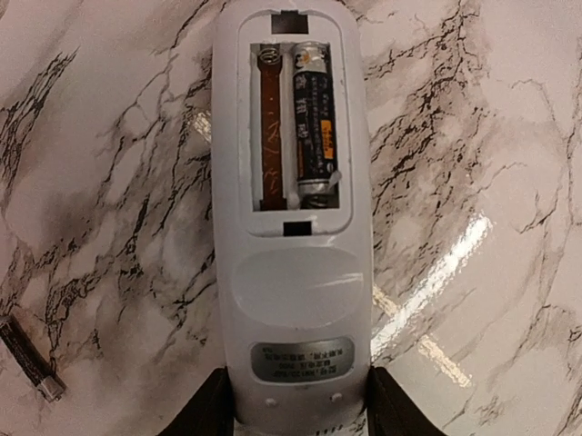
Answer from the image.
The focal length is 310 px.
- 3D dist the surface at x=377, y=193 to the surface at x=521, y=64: 0.09 meters
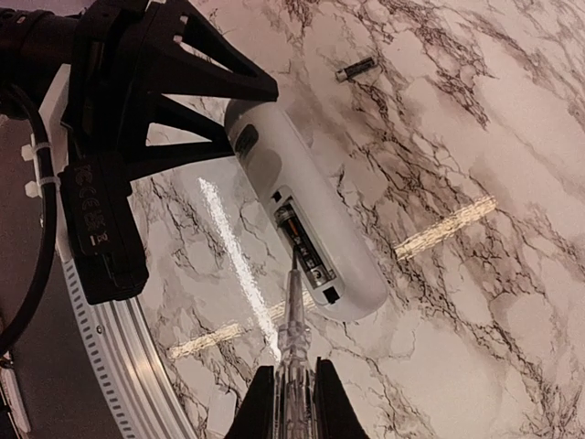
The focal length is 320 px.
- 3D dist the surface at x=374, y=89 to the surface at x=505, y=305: 0.22 meters
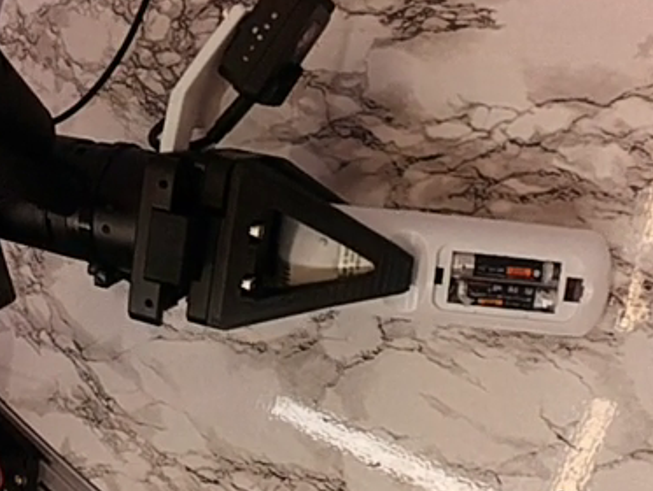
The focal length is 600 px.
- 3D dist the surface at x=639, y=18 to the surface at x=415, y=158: 0.14 meters
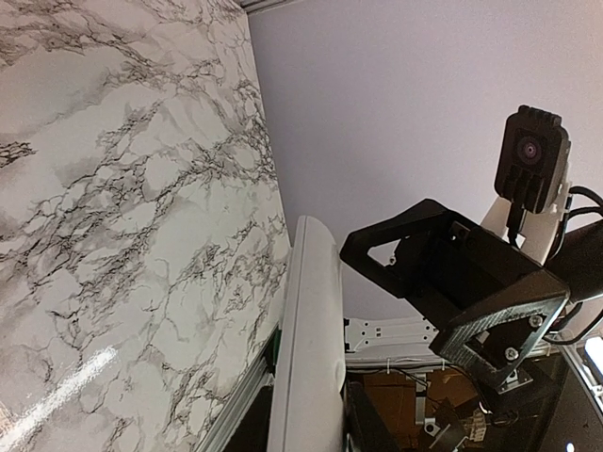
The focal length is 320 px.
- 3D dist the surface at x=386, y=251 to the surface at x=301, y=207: 0.23 meters
